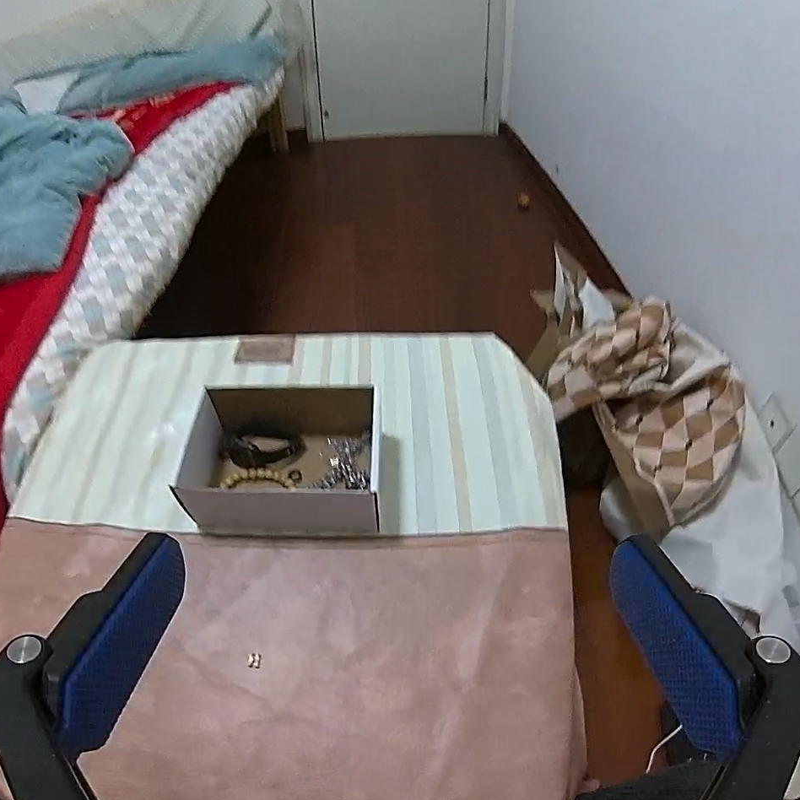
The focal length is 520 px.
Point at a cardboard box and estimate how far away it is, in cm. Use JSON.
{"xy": [317, 413], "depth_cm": 52.3}
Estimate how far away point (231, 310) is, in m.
1.417
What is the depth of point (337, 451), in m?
0.529
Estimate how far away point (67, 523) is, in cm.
46.2
